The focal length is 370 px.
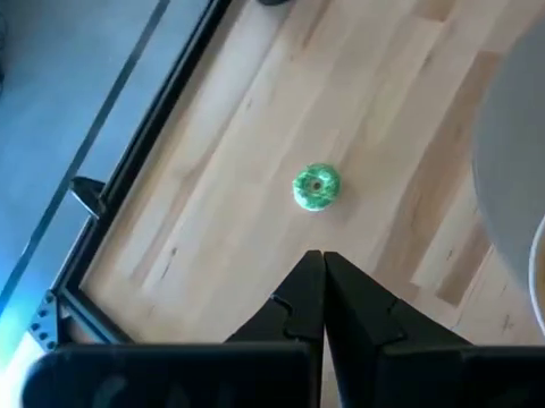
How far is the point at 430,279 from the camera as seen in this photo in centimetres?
31.7

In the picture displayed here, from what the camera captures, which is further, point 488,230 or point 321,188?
point 321,188

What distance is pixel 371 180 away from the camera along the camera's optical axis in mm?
360

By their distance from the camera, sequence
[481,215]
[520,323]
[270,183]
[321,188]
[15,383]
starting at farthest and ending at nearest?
[15,383] → [270,183] → [321,188] → [481,215] → [520,323]

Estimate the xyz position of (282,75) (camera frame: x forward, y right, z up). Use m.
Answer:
(0.433, 0.012, 0.151)

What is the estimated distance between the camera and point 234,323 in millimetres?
388

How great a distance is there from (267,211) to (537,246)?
9.81 inches

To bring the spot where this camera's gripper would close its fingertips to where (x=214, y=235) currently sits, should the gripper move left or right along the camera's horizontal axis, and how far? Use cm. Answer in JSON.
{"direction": "left", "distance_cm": 8.3}

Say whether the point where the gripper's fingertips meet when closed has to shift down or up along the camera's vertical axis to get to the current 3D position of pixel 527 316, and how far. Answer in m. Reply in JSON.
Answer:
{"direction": "down", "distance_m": 0.071}

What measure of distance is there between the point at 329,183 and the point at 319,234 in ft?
0.174

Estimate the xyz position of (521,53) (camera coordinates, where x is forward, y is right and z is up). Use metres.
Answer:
(0.326, 0.231, 0.140)

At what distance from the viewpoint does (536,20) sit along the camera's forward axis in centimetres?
32.7

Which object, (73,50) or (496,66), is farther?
(73,50)

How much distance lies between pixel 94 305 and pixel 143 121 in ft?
0.792

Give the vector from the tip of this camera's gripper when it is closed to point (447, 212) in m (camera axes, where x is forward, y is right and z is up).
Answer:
(0.215, 0.143, 0.013)

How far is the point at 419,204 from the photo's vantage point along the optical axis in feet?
1.102

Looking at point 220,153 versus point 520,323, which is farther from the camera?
point 220,153

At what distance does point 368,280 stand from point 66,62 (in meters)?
2.744

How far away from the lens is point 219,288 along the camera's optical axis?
1.327 feet

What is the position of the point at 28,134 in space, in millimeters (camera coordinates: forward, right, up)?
(2338, -1492, 428)

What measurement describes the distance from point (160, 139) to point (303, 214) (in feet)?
0.749

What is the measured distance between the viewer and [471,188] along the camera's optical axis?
1.049ft

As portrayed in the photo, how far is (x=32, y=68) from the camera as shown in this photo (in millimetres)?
2483

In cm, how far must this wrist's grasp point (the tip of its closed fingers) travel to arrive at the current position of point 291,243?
27.4

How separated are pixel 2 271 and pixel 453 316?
2515 millimetres

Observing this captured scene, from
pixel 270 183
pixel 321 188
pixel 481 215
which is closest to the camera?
pixel 481 215

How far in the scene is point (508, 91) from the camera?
12.74 inches
